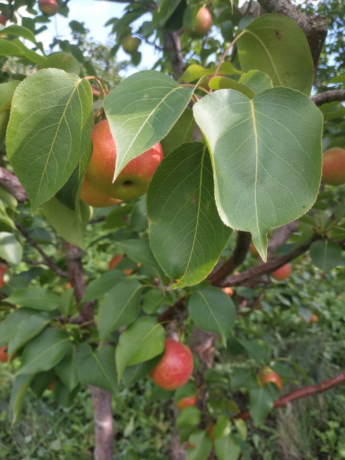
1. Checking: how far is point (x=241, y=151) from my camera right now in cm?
26.2 cm.
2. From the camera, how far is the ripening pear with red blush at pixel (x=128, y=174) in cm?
33.6 cm.
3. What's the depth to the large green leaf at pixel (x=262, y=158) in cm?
26.4 cm.
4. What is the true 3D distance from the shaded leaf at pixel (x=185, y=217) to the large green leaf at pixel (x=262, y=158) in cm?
6.4 cm.
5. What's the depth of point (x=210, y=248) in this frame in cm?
29.0 cm.
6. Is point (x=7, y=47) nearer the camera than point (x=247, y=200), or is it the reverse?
Point (x=247, y=200).
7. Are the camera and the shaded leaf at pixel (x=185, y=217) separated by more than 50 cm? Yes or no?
No.
